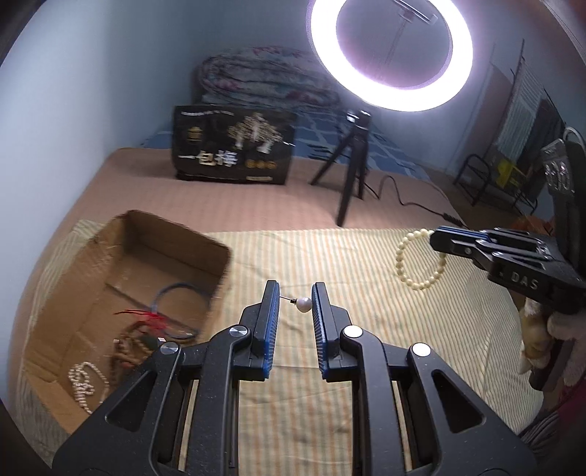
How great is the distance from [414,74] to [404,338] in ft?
1.268

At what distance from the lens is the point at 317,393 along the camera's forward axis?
18.6cm

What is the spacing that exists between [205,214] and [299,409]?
1.011ft

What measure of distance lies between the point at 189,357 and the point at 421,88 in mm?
408

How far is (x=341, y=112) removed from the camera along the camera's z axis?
1054mm

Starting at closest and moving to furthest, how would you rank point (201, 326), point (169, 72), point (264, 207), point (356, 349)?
point (356, 349)
point (201, 326)
point (264, 207)
point (169, 72)

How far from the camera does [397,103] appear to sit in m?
0.289

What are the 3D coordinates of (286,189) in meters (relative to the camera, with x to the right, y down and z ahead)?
(-0.014, -0.082, 0.445)

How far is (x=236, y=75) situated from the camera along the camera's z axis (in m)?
0.830

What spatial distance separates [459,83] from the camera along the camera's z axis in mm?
225

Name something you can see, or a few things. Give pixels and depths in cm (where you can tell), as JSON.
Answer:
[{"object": "small black tripod", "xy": [351, 161], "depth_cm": 36.3}, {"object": "red tassel", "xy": [156, 321], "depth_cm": 18.8}, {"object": "dark wooden bead string", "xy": [126, 344]}, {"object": "striped cloth", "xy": [340, 256], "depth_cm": 33.2}, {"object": "black bag", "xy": [234, 146], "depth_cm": 38.5}, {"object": "pearl strand", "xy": [82, 381]}]

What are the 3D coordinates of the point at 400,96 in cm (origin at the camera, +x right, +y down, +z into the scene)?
(16.8, -21.1, 27.9)

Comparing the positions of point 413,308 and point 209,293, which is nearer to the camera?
point 209,293

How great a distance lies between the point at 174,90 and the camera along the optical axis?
0.671 metres

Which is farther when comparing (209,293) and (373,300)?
(373,300)

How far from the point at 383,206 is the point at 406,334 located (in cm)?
29.7

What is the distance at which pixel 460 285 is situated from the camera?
0.330 metres

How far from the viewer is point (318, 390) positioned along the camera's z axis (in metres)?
0.189
